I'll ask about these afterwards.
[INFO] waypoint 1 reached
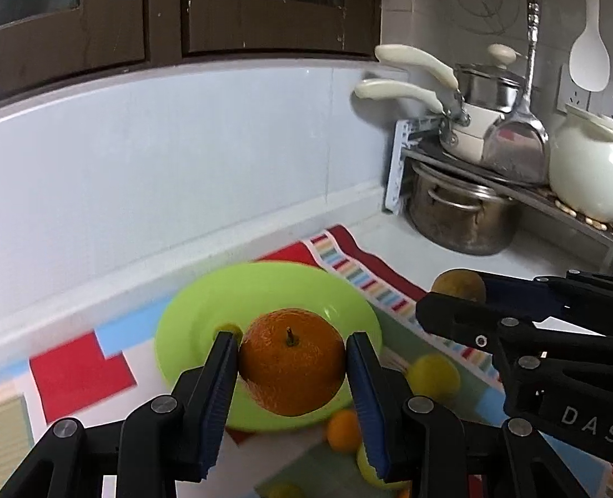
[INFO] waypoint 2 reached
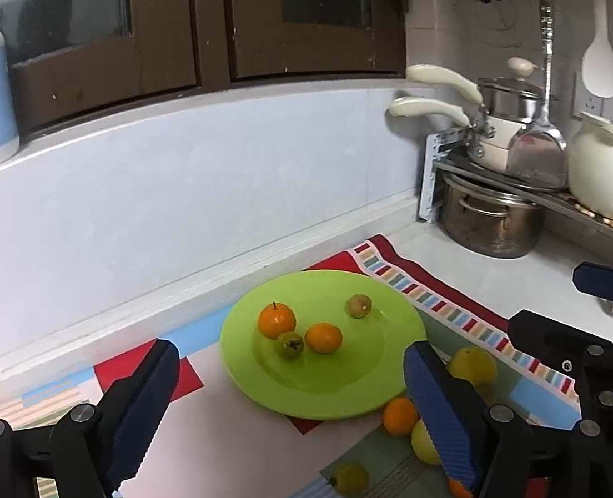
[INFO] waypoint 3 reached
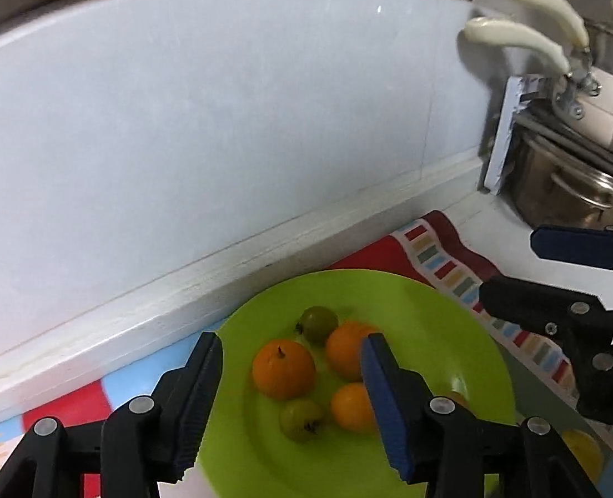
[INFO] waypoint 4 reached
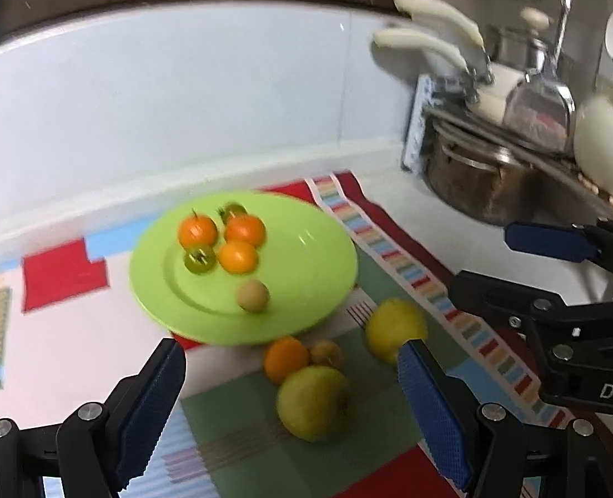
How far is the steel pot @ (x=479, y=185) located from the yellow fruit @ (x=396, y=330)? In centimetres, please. Between the steel pot @ (x=479, y=185) and the yellow fruit @ (x=396, y=330), the distance is 28.8 centimetres.
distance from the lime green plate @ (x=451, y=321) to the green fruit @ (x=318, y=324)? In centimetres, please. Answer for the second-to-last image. Between the lime green plate @ (x=451, y=321) and the green fruit @ (x=318, y=324), the distance is 10.6 centimetres.
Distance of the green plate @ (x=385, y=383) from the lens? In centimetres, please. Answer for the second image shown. The depth of the green plate @ (x=385, y=383) is 30.5 centimetres.
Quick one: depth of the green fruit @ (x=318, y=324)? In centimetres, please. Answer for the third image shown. The distance between the camera and the green fruit @ (x=318, y=324) comes out to 24.0 centimetres.
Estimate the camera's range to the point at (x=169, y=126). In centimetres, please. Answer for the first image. From where the picture was taken, the point at (x=169, y=126) is about 30.2 centimetres away.
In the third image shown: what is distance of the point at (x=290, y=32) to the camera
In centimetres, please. Measured from the camera, the point at (x=290, y=32) is 18.4 centimetres away.
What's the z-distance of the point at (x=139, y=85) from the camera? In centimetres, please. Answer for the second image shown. Measured from the camera, the point at (x=139, y=85) is 31.7 centimetres away.
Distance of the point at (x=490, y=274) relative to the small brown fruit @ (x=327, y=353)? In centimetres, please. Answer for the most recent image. The small brown fruit @ (x=327, y=353) and the point at (x=490, y=274) are 23.9 centimetres apart.
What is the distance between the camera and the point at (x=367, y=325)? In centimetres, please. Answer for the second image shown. Along the camera's viewing axis, the point at (x=367, y=325) is 38.4 centimetres out.
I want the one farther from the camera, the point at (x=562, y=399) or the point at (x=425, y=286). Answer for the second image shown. Of the point at (x=562, y=399) and the point at (x=425, y=286), the one farther from the camera is the point at (x=425, y=286).
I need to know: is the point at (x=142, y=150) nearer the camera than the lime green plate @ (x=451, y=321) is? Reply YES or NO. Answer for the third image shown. YES
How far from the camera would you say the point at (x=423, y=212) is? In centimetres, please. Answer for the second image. The z-distance from the camera to the point at (x=423, y=212) is 58.9 centimetres.
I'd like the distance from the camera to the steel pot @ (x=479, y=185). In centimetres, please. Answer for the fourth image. The steel pot @ (x=479, y=185) has a depth from the camera of 41.8 centimetres.
